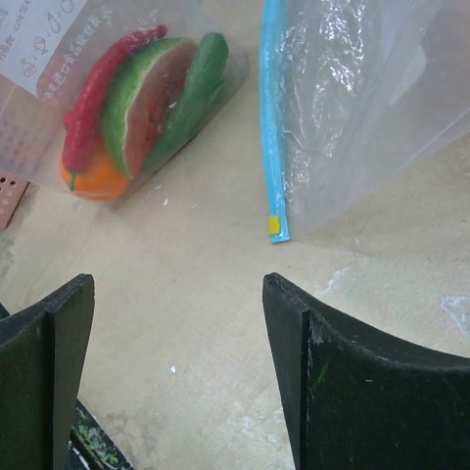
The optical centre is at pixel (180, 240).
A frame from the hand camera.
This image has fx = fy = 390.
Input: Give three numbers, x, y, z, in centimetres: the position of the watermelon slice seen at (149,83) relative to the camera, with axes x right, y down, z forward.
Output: (-2.7, -13.5, 33.0)
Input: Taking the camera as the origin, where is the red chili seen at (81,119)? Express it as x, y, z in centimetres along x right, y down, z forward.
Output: (-8.7, -10.6, 33.8)
